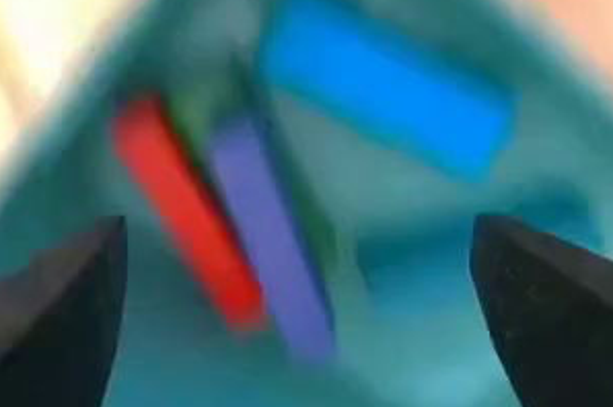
i wonder if the light blue block seen at [416, 103] is wider than 2 in
(Y/N) -> N
Give me the longest visible dimension of the light blue block seen at [416, 103]. -> 3.0 in
How far should the jaws open to grab the red bar? -> 0.7 in
If I drew a straight line from the light blue block seen at [416, 103] to the red bar seen at [159, 167], how long would it be? -> 3.0 in
What is the longest dimension of the red bar? -> 3.2 in
